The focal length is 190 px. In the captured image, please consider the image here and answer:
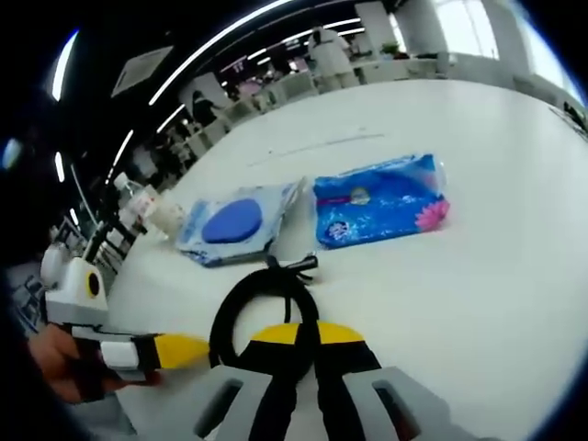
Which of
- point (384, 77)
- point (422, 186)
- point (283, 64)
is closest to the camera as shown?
point (422, 186)

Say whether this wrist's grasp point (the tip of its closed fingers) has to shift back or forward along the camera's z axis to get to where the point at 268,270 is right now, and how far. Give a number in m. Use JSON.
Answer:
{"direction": "forward", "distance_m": 0.028}

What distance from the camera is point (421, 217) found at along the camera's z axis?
147 mm

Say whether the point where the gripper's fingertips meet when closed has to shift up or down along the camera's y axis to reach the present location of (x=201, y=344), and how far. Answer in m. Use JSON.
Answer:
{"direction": "down", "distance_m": 0.036}

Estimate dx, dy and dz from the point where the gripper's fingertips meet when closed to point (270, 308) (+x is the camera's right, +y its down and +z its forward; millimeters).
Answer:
(-39, 11, 29)

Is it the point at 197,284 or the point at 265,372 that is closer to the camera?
the point at 265,372

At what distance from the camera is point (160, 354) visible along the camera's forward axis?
0.099m

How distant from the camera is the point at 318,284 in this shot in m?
0.157

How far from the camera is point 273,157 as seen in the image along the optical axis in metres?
0.377

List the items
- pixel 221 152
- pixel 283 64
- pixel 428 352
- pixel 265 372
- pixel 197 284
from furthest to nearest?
pixel 283 64 → pixel 221 152 → pixel 197 284 → pixel 428 352 → pixel 265 372

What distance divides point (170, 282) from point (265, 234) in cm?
18.5

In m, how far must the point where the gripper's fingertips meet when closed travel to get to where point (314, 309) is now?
0.004

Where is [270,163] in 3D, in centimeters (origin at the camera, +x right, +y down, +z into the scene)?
(-6.3, -13.2, 36.2)

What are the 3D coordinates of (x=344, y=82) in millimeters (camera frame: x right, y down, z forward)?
(520, -1844, 1870)

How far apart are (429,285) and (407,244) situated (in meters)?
0.041

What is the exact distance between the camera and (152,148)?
3.277 metres

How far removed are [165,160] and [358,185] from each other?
15.730 feet

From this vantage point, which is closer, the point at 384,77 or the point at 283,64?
the point at 384,77

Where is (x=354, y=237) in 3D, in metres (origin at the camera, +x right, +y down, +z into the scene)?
(0.044, 0.006, 0.163)

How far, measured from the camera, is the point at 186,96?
317.3 cm

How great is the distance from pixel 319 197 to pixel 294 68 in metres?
3.047

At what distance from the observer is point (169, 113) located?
3.230m

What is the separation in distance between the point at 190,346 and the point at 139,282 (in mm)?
316

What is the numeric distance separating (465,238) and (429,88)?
608 mm

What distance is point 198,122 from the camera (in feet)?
8.295

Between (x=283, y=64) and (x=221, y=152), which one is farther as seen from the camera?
(x=283, y=64)

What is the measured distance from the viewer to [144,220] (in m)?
0.300
